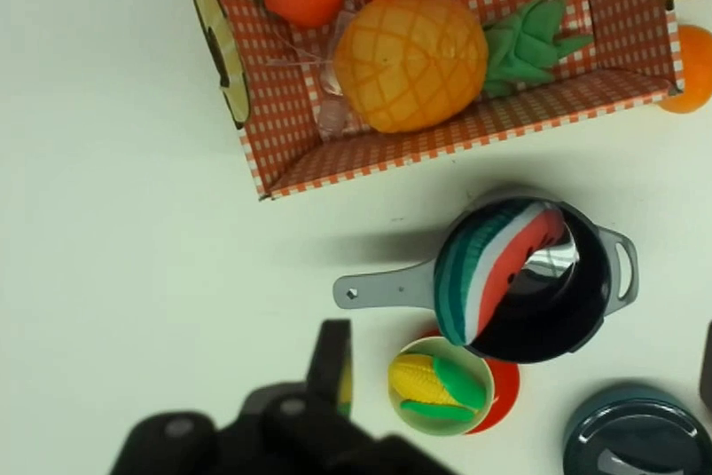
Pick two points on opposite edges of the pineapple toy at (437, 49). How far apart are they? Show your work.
Physical span ≈ 15.8 cm
Edges: (342, 86), (563, 2)
Apparent span = sqrt((563 - 342)^2 + (86 - 2)^2) = 236 px
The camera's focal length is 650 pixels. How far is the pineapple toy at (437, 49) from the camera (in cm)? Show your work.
Distance = focal length * physical span / apparent span = 650 * 15.8 / 236 = 43.5 cm
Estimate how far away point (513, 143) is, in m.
0.483
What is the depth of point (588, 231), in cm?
42.0
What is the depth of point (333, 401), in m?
0.124
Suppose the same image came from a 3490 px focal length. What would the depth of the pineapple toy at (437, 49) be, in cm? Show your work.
Distance = focal length * physical span / apparent span = 3490 * 15.8 / 236 = 233.7 cm
